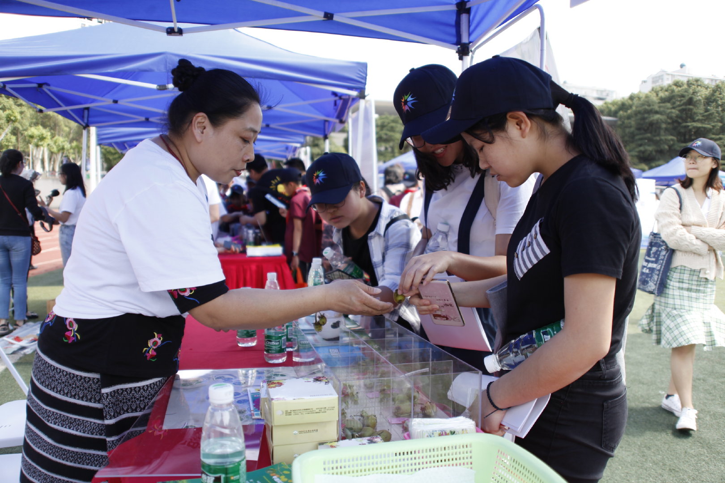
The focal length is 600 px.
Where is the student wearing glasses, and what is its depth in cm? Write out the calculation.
Pixel: (364, 226)
Edge pixels: (321, 155), (418, 331)
Span in pixels = √((418 - 321)² + (331 - 155)²) = 201 px
True span ≈ 68.3 cm
Depth = focal length · true span / span in pixels = 600 · 68.3 / 201 = 203.9 cm
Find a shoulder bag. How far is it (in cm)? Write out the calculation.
Pixel: (657, 262)
Edge pixels: (648, 292), (675, 188)
Span in pixels = √((675 - 648)² + (292 - 188)²) = 107 px
True span ≈ 49.8 cm
Depth = focal length · true span / span in pixels = 600 · 49.8 / 107 = 279.3 cm
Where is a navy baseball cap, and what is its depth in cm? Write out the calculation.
Pixel: (493, 95)
Edge pixels: (422, 134), (543, 72)
Span in pixels = √((543 - 422)² + (134 - 72)²) = 136 px
True span ≈ 25.5 cm
Depth = focal length · true span / span in pixels = 600 · 25.5 / 136 = 112.5 cm
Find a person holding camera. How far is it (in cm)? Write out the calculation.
Pixel: (69, 206)
Edge pixels: (63, 266), (73, 163)
Span in pixels = √((73 - 63)² + (266 - 163)²) = 103 px
True span ≈ 77.9 cm
Depth = focal length · true span / span in pixels = 600 · 77.9 / 103 = 453.8 cm
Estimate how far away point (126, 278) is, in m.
1.217
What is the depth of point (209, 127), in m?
1.293
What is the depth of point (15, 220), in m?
3.913
